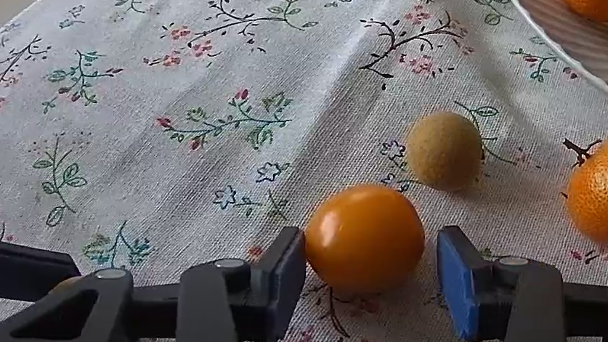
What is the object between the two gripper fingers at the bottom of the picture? It is a smooth, shiny, rounded orange object that looks like a fruit or a tomato.
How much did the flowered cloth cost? I can't tell the cloth's price from the photo.
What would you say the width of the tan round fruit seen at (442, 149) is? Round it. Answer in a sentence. My estimate is 3 cm.
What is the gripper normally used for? Grasping and holding objects.
